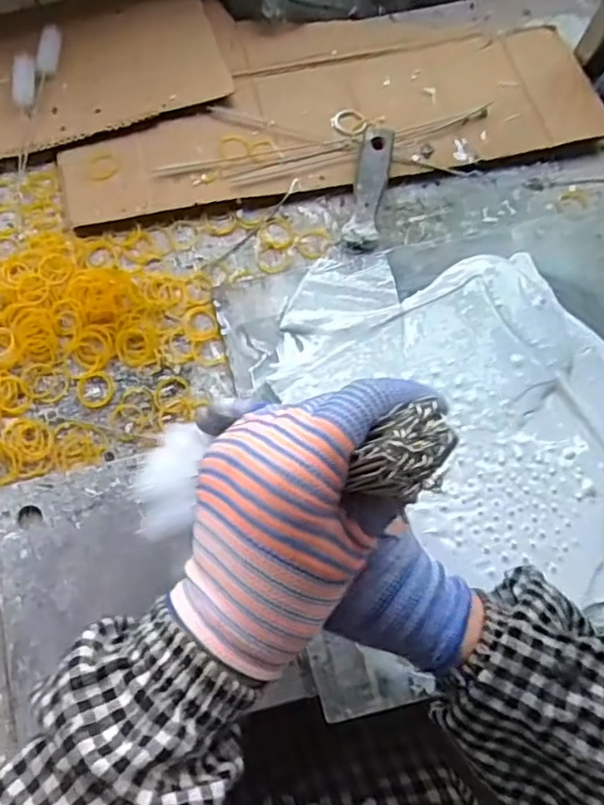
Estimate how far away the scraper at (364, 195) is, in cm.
56.0
